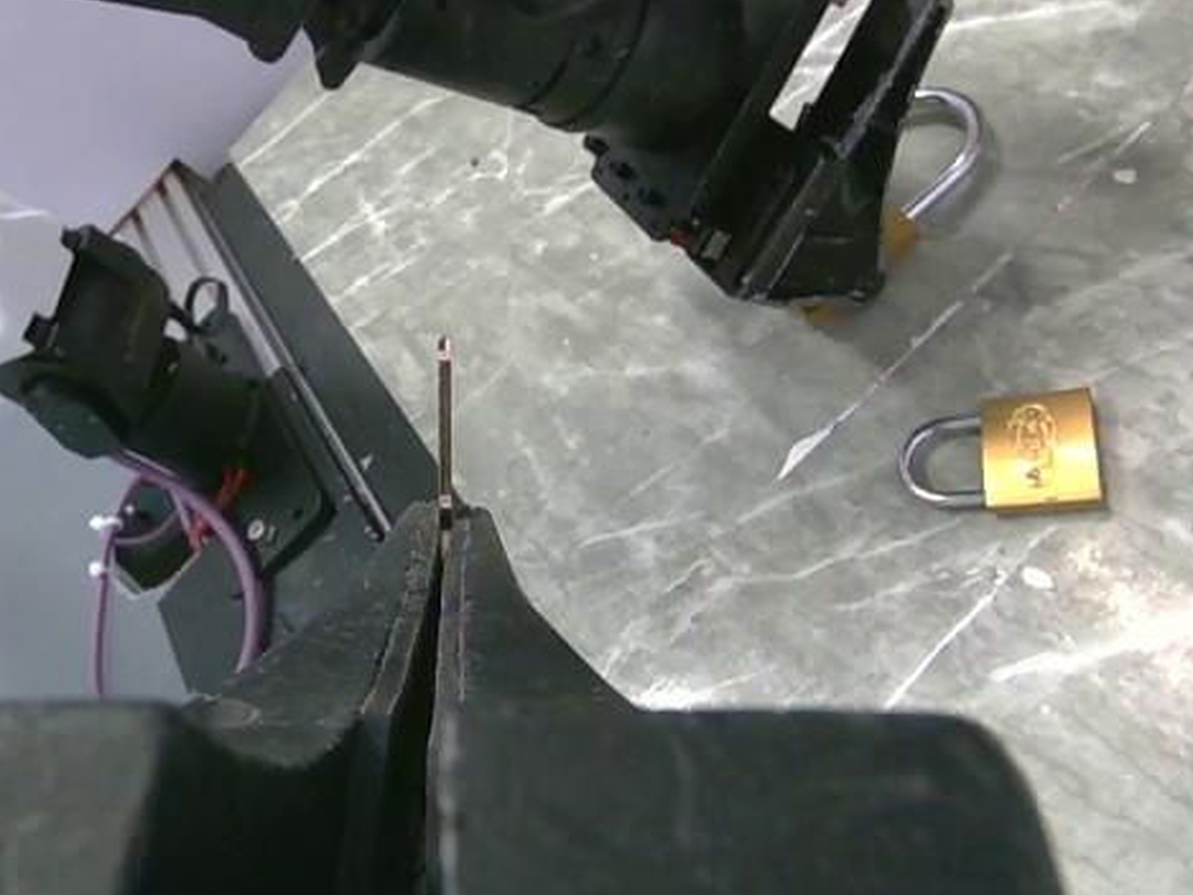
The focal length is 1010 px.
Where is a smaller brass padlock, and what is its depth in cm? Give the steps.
Pixel: (1041, 444)
Edge pixels: (900, 467), (1098, 447)
Span in the image = sqrt((1098 - 900)**2 + (467 - 447)**2) = 199 px
Real span ~ 5.8 cm
Depth = focal length * real span / span in the image = 1010 * 5.8 / 199 = 29.4 cm
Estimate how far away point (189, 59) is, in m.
0.714
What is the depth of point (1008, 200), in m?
0.354
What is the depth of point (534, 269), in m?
0.482
